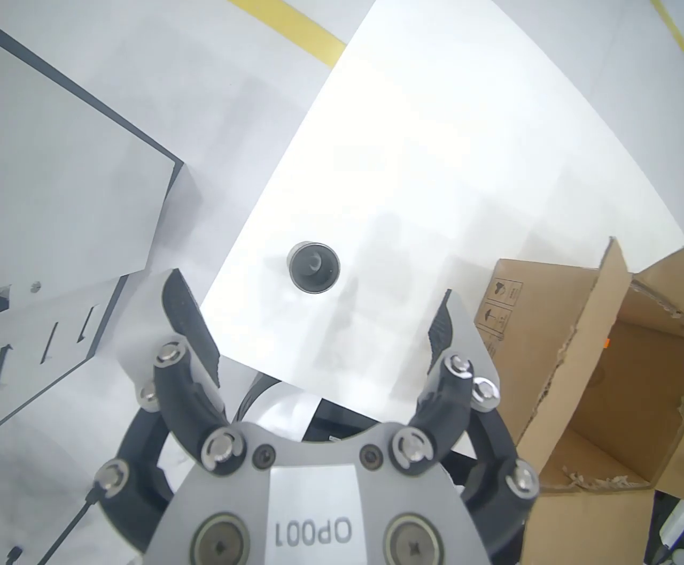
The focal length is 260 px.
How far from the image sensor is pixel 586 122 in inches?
14.30

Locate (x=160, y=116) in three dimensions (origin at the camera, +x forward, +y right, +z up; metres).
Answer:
(0.777, -0.522, 0.511)

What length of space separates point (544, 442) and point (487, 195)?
0.987ft

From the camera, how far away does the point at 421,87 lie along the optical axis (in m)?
0.31

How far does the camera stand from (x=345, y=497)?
52 mm

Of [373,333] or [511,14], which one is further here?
[511,14]

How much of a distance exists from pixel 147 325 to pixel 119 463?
1.57 inches

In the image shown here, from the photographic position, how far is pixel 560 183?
372mm

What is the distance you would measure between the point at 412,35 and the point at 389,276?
0.30 metres

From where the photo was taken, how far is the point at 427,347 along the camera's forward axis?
374mm

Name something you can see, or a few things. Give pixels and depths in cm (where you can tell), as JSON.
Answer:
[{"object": "box", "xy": [589, 347]}, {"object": "cylinder", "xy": [313, 266], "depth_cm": 25.8}]

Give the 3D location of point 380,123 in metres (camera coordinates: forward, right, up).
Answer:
(0.311, 0.069, 0.191)

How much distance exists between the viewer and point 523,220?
14.59 inches

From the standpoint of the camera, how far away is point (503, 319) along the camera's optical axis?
0.33 m

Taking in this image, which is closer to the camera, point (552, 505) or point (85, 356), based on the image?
point (552, 505)

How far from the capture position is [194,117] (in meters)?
0.80

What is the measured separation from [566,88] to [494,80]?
5.43 inches
